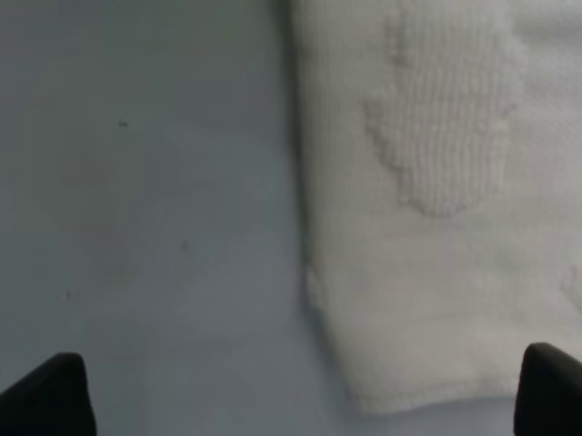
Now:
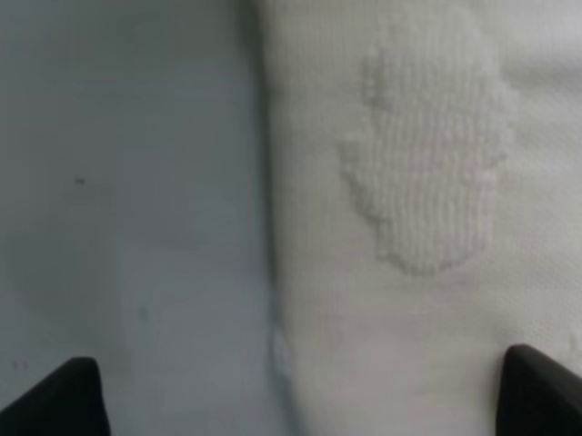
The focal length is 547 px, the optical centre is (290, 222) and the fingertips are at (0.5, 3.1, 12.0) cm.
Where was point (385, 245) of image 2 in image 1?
[406, 192]
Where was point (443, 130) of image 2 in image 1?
[460, 84]
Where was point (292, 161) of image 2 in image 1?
[320, 116]
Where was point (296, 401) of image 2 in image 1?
[326, 329]
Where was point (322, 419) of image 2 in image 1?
[350, 344]
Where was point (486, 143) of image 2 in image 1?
[498, 95]
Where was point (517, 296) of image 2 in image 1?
[526, 233]
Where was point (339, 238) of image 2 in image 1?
[365, 186]
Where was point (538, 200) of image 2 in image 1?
[545, 145]
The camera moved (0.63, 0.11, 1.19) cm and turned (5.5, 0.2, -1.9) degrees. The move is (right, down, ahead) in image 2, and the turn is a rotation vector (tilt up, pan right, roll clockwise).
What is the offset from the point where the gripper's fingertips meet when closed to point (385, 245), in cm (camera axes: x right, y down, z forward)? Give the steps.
Match in image 1: (406, 192)
Lens distortion: small
Without the rotation = (406, 192) rotated by (-5.5, -0.2, 1.9) degrees = (404, 248)
Parallax in x = 404 - 385 = 19 px
Pixels from centre = 404 - 290 = 114 px
Depth = (focal length × move right - pixels from centre × move ahead) / parallax = (547 × 0.63 - 114 × 1.19) / 19 = (344.61 - 135.66) / 19 = 208.95 / 19 = 11.0 cm
Right of the camera = (x - centre x) × depth / focal length = (385 - 290) × 11.0 / 547 = 1.9 cm
Down from the camera = (y - centre y) × depth / focal length = (245 - 222) × 11.0 / 547 = 0.5 cm
From the fingertips = (right, down, depth) - fingertips = (1.9, 0.5, 11.0) - (0.5, 3.1, 12.0) = (1.4, -2.6, -1.0) cm
Between the fingers? no
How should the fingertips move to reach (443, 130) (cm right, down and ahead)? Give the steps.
Match in image 1: (460, 84)
Lens distortion: small
Without the rotation = (460, 84) rotated by (-5.5, -0.2, 1.9) degrees = (458, 144)
Parallax in x = 458 - 443 = 15 px
Pixels from centre = 458 - 290 = 168 px
Depth = (focal length × move right - pixels from centre × move ahead) / parallax = (547 × 0.63 - 168 × 1.19) / 15 = (344.61 - 199.92) / 15 = 144.69 / 15 = 9.6 cm
Right of the camera = (x - centre x) × depth / focal length = (443 - 290) × 9.6 / 547 = 2.7 cm
Down from the camera = (y - centre y) × depth / focal length = (130 - 222) × 9.6 / 547 = -1.6 cm
From the fingertips = (right, down, depth) - fingertips = (2.7, -1.6, 9.6) - (0.5, 3.1, 12.0) = (2.2, -4.7, -2.4) cm
Between the fingers? no
